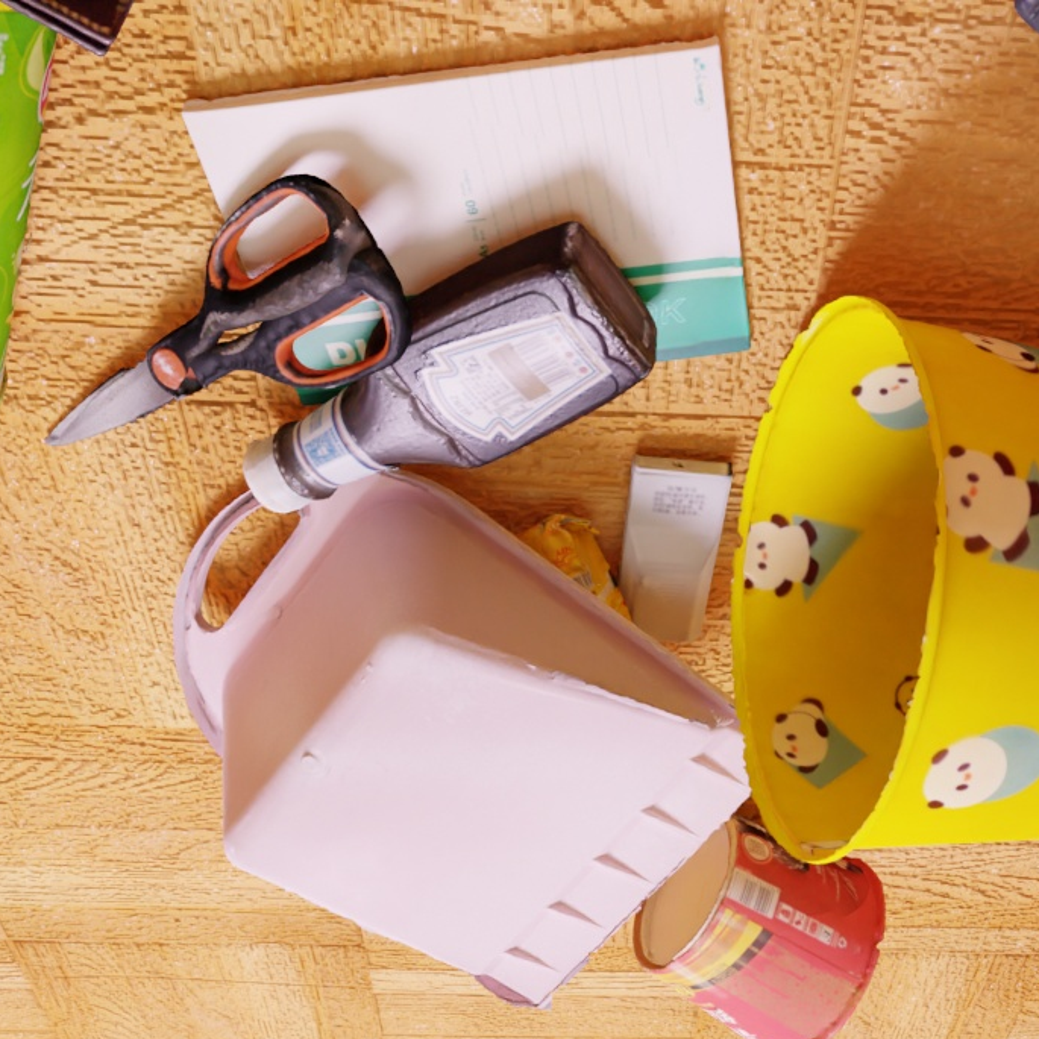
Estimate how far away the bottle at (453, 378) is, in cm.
60.4
